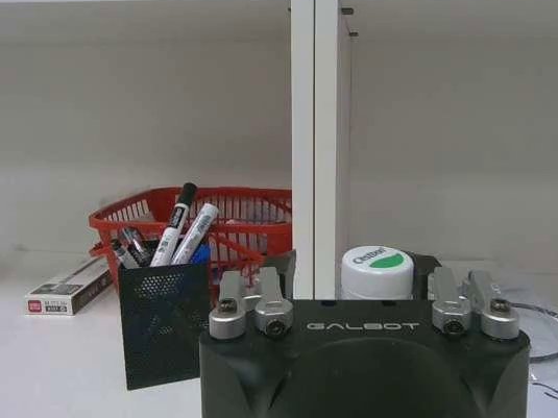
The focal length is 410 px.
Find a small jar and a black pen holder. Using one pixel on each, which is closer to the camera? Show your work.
Small jar: pixel (378, 269), depth ≈ 17.1 cm
Black pen holder: pixel (162, 319), depth ≈ 34.6 cm
Comparison: 17.1 < 34.6
Closer to the camera: small jar
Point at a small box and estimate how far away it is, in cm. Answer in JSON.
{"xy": [64, 288], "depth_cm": 47.9}
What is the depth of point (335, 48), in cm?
32.9
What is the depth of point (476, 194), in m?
0.571
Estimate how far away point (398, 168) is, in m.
0.575
